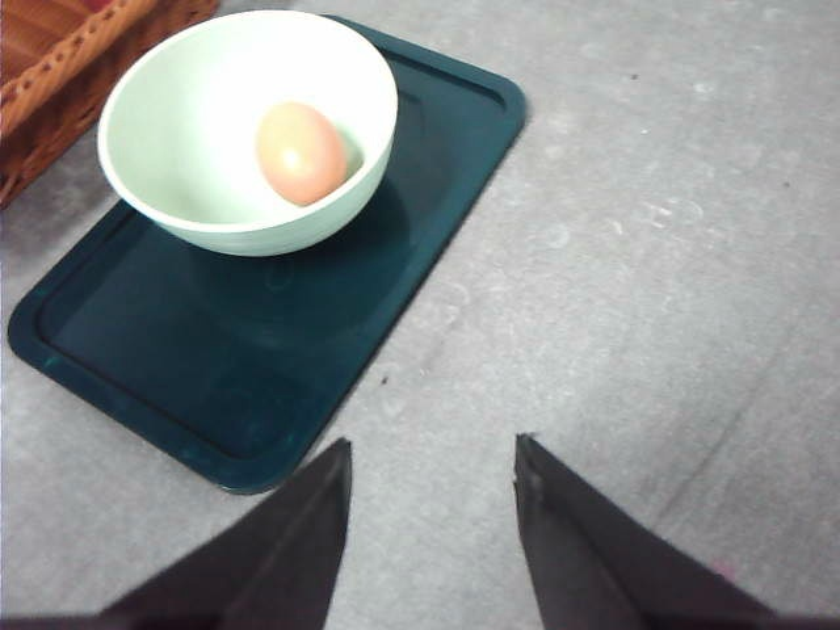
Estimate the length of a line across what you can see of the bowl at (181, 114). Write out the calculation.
Actual size ≈ 12.9 cm
Edges: (105, 106), (388, 153)
Size in the image = √((388 − 105)² + (153 − 106)²) = 287 px
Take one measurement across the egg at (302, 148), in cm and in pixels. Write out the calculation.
Actual size ≈ 4.1 cm
Edges: (261, 170), (336, 132)
Size in the image = √((336 − 261)² + (170 − 132)²) = 84 px
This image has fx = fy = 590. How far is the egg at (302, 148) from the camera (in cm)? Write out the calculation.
Depth = focal length × actual size / size in the image = 590 × 4.1 / 84 = 28.8 cm
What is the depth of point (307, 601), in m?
0.093
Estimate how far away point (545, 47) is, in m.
0.372
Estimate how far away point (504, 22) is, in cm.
38.3
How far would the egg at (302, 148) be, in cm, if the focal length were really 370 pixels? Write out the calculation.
Depth = focal length × actual size / size in the image = 370 × 4.1 / 84 = 18.1 cm
